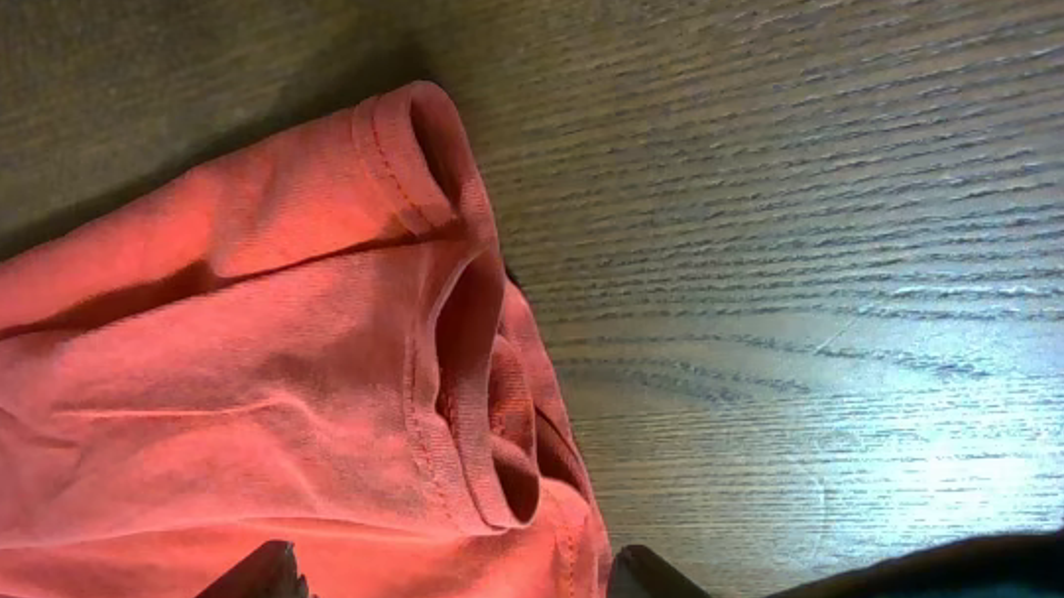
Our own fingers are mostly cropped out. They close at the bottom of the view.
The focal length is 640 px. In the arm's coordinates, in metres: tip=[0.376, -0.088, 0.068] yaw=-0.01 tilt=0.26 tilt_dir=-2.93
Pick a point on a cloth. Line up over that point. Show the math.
Cloth: pixel (242, 372)
Going straight down, the gripper lands at: (497, 439)
Gap right in the picture ≈ -0.074 m
Gap up in the picture ≈ -0.011 m (measured in the arm's xy plane; from this camera angle, the point appears above the landing spot)
Picture right, in the arm's axes = (cos(yaw), sin(yaw)) = (cos(-0.01), sin(-0.01)) = (1.000, -0.010)
Picture up, in the arm's axes = (-sin(yaw), cos(yaw)) = (0.010, 1.000)
Move = gap right × picture right + gap up × picture up = -0.074 × (1.000, -0.010) + (-0.011) × (0.010, 1.000) = (-0.074, -0.010) m
Target = tip + move = (0.376, -0.088) + (-0.074, -0.010) = (0.302, -0.098) m
Distance to move = √((-0.074)² + (-0.010)²) = 0.075 m
Lined up before the move (within 0.02 m)? 0.075 ≥ 0.02, so no
